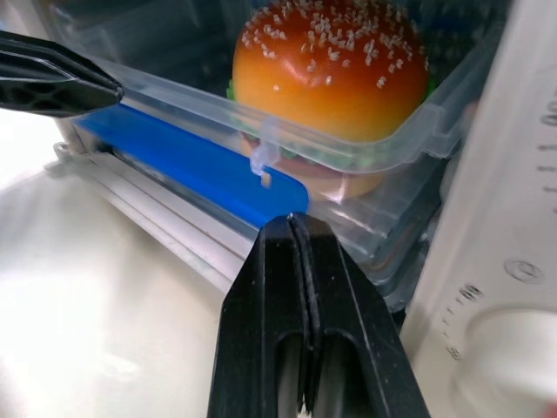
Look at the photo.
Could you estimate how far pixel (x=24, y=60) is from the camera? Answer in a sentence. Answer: It's 5 in away.
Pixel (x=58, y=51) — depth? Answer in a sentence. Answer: I'd say 5 in.
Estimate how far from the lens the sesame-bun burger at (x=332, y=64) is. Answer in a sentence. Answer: I'd estimate 5 in.
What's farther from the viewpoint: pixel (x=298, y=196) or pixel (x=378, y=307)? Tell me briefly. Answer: pixel (x=298, y=196)
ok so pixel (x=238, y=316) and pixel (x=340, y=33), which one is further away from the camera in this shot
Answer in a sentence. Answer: Pixel (x=340, y=33) lies farther out.
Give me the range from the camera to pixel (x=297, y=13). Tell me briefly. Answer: About 6 in.
